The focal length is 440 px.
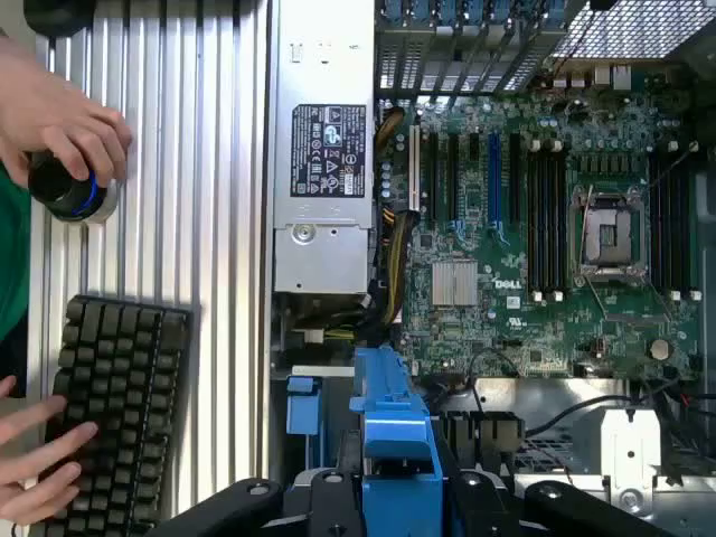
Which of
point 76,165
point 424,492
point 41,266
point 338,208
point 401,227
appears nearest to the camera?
point 424,492

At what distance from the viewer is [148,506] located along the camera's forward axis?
419mm

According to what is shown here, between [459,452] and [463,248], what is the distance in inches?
7.45

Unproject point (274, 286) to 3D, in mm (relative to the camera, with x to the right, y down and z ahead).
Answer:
(-55, 9, 294)

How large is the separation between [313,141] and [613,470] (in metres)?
0.344

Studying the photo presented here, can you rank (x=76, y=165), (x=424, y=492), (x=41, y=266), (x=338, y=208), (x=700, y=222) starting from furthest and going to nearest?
(x=41, y=266) → (x=700, y=222) → (x=76, y=165) → (x=338, y=208) → (x=424, y=492)

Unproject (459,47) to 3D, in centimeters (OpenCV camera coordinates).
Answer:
(8.5, -18.8, 36.4)

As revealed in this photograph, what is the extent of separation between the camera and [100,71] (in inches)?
18.63

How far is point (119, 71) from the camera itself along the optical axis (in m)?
0.473

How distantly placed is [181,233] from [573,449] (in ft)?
1.434

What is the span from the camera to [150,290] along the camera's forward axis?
461mm

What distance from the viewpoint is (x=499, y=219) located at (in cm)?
42.6

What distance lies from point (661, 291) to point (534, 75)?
243 millimetres

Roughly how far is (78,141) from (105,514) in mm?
358

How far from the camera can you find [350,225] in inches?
11.56

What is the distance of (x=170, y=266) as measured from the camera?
46.2cm

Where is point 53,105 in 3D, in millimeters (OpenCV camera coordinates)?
(-297, -164, 425)

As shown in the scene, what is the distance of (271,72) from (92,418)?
14.29 inches

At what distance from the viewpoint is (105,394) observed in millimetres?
423

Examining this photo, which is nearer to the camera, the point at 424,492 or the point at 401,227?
the point at 424,492

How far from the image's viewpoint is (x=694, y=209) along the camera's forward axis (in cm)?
43.2

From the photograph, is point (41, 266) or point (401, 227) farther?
point (41, 266)
